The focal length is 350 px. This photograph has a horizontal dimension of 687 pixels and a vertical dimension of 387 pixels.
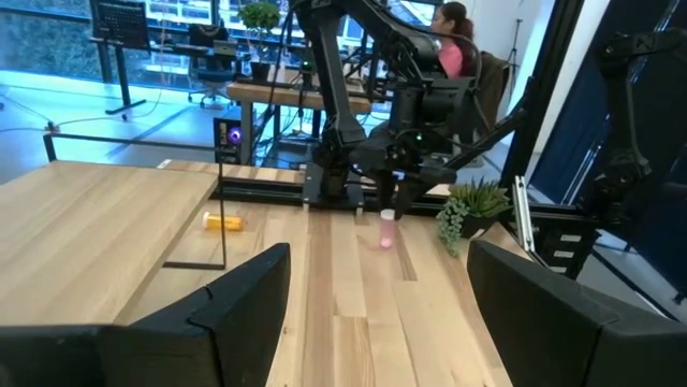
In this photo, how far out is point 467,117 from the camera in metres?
0.490

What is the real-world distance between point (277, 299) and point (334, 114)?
585 mm

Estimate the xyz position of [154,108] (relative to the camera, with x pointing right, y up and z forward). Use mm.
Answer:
(-2275, 1046, 4069)

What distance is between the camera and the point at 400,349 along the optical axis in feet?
1.349

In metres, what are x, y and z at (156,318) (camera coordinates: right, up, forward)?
(-0.034, -0.022, 0.061)

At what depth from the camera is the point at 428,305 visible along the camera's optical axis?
0.485m

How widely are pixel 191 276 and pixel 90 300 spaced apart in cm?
25.5

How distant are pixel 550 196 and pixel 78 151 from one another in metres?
4.092

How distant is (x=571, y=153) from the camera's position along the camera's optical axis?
2.948 meters

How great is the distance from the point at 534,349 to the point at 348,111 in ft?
1.985

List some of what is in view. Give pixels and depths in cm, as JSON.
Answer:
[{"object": "pink white-capped medicine bottle", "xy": [385, 230], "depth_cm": 59.3}]

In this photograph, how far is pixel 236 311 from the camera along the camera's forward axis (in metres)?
0.067

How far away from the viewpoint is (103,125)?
3.384 meters

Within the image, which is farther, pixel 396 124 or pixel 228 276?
pixel 396 124

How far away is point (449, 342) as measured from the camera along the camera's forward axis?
1.413 feet

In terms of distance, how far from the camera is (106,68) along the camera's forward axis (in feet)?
12.581

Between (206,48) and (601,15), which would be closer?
(601,15)

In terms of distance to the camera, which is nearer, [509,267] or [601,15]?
[509,267]
